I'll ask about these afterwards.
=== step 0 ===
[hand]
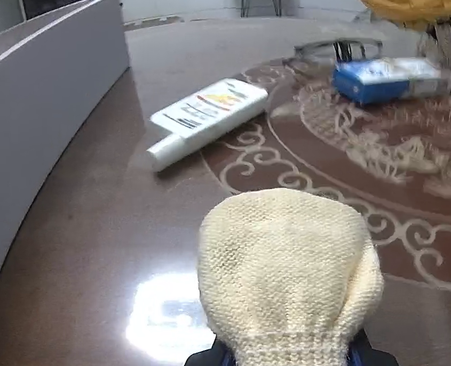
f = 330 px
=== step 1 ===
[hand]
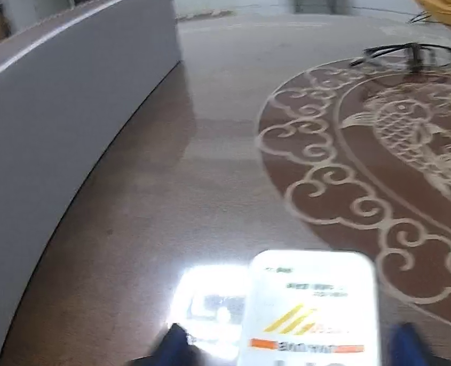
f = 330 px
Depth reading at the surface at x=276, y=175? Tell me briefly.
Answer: Its depth is about 206mm.
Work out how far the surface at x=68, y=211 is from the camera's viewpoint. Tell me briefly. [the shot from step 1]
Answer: 217mm.
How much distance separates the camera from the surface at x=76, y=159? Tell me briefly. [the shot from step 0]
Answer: Close to 260mm.
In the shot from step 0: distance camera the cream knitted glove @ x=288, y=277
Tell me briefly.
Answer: It's roughly 93mm from the lens.
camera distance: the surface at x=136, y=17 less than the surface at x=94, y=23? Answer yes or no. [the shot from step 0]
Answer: no
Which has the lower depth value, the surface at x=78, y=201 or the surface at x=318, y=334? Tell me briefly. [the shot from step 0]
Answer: The nearer one is the surface at x=318, y=334.
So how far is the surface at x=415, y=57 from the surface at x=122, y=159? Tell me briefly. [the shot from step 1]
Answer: 322mm
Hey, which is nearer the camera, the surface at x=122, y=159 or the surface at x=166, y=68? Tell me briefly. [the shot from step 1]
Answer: The surface at x=122, y=159.
